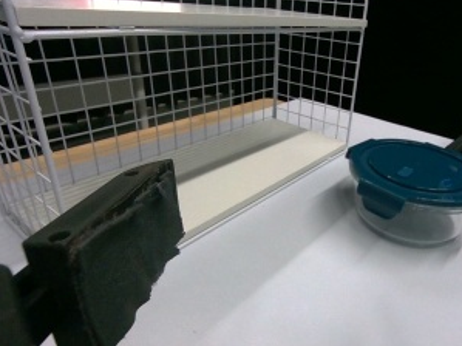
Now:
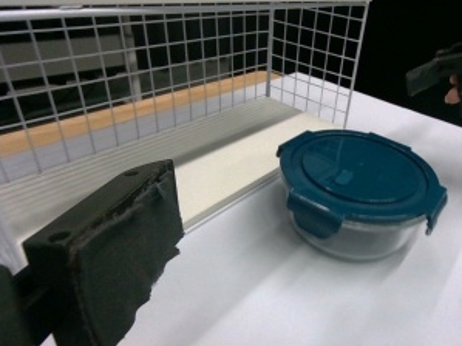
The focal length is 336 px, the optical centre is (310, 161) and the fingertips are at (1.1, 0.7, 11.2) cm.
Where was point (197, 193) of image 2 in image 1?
[211, 200]
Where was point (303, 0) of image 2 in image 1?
[306, 25]
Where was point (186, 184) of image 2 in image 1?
[198, 194]
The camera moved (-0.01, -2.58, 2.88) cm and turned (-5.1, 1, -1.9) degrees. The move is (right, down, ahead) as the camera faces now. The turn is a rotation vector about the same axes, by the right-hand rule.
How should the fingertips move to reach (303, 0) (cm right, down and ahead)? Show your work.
Match in image 1: (306, 25)
Lens distortion: small, but the parallax is too slight for a reliable depth
Estimated depth ≈ 30.2 cm
Right of the camera = (x − centre x) × depth / focal length = (303 − 310) × 30.2 / 336 = -0.6 cm
Down from the camera = (y − centre y) × depth / focal length = (0 − 161) × 30.2 / 336 = -14.5 cm
From the fingertips = (right, down, depth) − fingertips = (-0.6, -14.5, 30.2) − (1.1, 0.7, 11.2) = (-1.7, -15.2, 19.0) cm
Would the fingertips close on that exact spot? no
